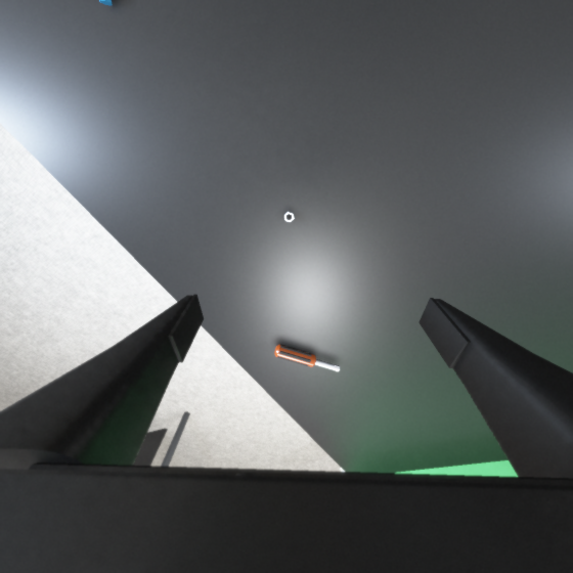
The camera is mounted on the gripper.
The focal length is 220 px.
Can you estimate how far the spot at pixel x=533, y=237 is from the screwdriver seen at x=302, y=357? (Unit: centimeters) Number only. 31.3
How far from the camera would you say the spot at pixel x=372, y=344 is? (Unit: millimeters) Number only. 348
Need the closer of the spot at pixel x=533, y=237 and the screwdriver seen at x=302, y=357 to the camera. spot at pixel x=533, y=237
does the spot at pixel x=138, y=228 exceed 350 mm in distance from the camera no
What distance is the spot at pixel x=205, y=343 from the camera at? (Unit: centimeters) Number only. 152.0
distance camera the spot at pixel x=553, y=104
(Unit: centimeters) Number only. 18.4
